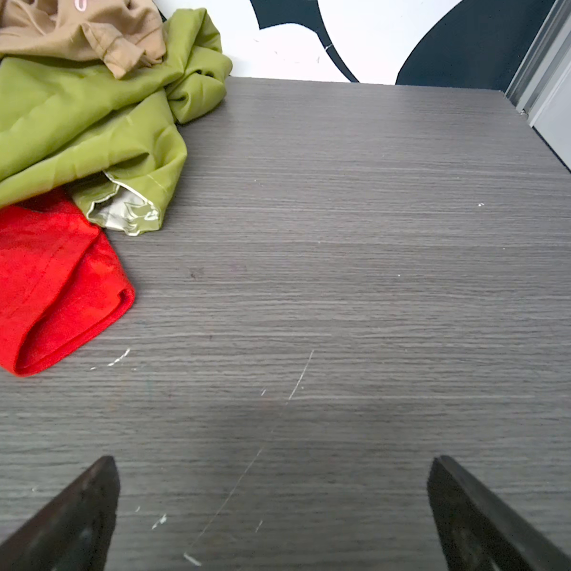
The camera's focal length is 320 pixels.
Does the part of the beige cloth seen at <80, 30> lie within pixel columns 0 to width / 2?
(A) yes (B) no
(A)
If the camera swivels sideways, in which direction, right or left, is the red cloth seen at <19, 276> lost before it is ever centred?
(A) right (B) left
(A)
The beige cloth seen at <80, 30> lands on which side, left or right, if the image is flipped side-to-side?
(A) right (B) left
(A)
